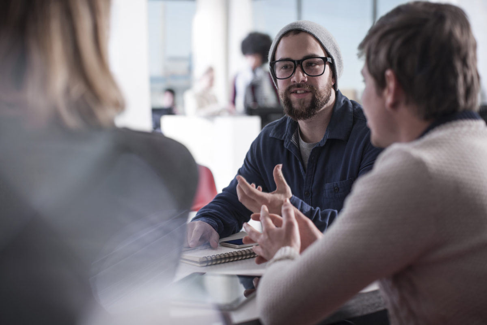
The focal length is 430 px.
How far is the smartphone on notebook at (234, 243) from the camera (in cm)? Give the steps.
Endpoints: (219, 244), (253, 244)
Physical span ≈ 10.8 cm
Span in the image = 253 − 219 = 34 px
Distance = focal length × physical span / span in the image = 430 × 10.8 / 34 = 136.6 cm
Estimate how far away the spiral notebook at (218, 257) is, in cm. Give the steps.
Endpoints: (180, 259), (253, 251)
Physical span ≈ 21.0 cm
Span in the image = √((253 − 180)² + (259 − 251)²) = 73 px
Distance = focal length × physical span / span in the image = 430 × 21.0 / 73 = 123.7 cm
